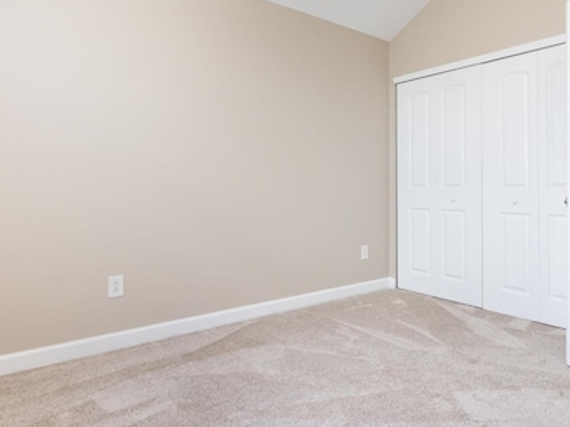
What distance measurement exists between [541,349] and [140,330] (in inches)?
95.7

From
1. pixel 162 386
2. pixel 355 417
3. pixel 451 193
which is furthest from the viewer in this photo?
pixel 451 193

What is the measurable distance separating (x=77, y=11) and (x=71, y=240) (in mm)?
1308

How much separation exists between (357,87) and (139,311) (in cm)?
252

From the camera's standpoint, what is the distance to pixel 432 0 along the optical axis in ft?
12.1

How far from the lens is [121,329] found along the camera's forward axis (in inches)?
114

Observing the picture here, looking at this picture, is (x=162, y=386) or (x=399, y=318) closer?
(x=162, y=386)

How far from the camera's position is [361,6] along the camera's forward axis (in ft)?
11.7

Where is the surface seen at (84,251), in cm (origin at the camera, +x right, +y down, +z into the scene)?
(-113, 20, 275)

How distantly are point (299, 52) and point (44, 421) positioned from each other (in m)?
2.84

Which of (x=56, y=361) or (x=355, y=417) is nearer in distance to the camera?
(x=355, y=417)

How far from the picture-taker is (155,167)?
9.68ft

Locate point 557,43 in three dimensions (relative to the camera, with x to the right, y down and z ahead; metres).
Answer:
(1.89, -1.18, 2.81)

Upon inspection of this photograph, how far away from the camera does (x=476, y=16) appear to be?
132 inches

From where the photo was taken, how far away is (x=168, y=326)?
303cm

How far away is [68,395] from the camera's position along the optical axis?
7.42ft

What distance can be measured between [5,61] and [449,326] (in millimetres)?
3098

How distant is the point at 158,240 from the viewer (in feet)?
9.79

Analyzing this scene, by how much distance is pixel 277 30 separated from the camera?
3.38 meters

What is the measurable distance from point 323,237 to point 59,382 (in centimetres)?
206

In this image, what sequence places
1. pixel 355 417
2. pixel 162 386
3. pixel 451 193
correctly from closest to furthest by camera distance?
pixel 355 417 < pixel 162 386 < pixel 451 193

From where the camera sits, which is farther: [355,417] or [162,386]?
[162,386]

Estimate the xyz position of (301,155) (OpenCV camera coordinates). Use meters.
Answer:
(0.15, -0.48, 3.58)
